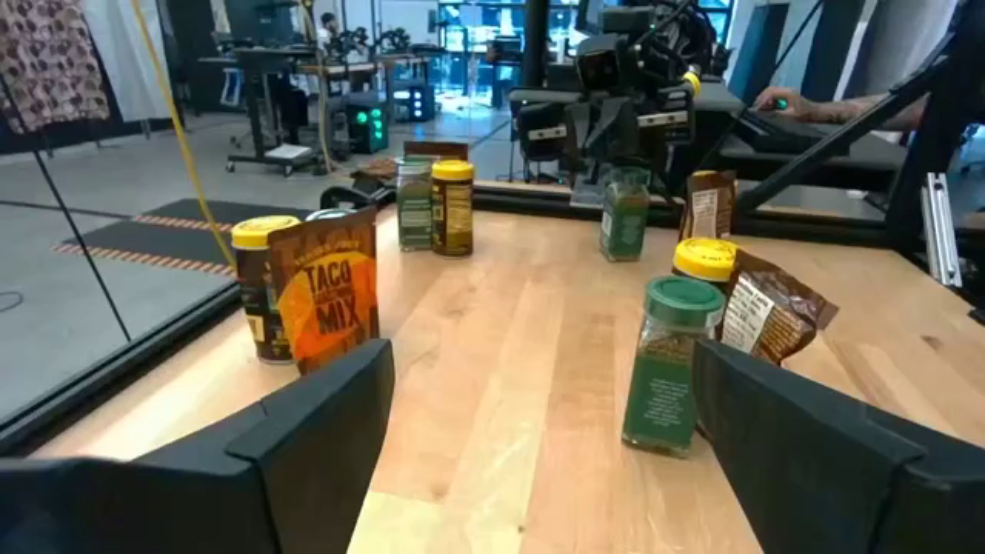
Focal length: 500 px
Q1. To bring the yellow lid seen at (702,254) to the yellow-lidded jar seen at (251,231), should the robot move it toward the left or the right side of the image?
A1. left

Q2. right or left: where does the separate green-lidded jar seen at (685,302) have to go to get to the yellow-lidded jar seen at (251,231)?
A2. left

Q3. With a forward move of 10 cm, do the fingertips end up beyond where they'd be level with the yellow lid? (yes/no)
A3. no

